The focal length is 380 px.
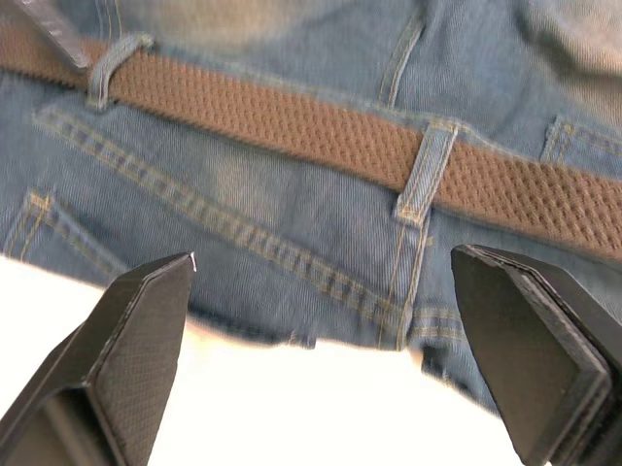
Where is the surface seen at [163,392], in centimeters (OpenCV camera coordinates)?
(-3.2, 3.5, 8.1)

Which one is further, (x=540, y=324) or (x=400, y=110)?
(x=400, y=110)

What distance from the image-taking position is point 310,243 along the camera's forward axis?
0.167 metres

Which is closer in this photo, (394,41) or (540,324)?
(540,324)

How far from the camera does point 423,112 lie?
173mm

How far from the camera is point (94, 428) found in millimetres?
60

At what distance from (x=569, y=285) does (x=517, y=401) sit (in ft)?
0.079

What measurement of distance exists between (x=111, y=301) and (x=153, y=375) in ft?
0.056

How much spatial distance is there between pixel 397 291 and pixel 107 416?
0.401ft

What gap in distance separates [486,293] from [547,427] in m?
0.027

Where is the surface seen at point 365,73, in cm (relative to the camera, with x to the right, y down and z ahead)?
(2.6, -7.4, 18.0)

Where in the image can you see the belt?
(291,121)

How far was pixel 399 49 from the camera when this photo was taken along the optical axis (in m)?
0.180

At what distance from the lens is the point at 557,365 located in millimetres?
61

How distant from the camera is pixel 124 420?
0.064 m

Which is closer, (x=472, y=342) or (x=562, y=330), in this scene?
(x=562, y=330)

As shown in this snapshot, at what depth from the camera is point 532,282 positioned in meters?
0.071

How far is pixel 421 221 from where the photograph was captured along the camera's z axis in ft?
0.521
